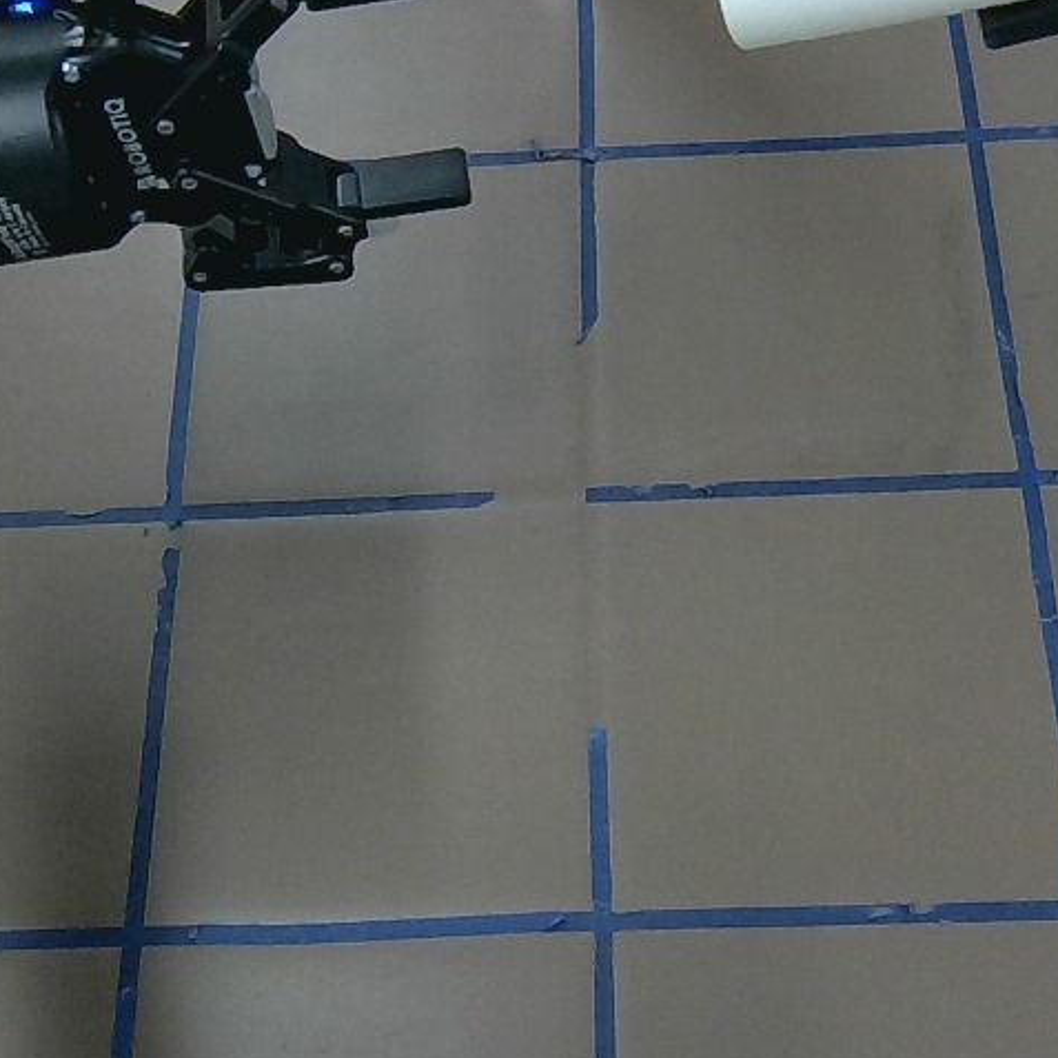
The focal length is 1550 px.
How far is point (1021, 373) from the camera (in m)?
0.90
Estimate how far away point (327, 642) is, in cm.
85.9
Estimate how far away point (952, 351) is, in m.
0.91
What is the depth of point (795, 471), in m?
0.89
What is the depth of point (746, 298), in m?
0.94
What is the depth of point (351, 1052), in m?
0.77
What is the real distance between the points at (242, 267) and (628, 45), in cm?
54.1
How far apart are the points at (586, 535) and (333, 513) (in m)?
0.15
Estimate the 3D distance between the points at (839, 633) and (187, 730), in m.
0.36
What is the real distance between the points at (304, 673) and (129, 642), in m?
0.10
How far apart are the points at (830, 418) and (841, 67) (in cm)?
25.3
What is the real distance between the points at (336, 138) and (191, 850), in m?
0.46
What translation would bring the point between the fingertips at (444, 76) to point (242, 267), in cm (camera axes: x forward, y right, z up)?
4.7, -7.4, -5.3
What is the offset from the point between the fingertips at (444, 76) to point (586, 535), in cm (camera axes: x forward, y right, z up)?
37.4, 5.2, -15.0
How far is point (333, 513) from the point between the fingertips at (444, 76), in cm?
42.7
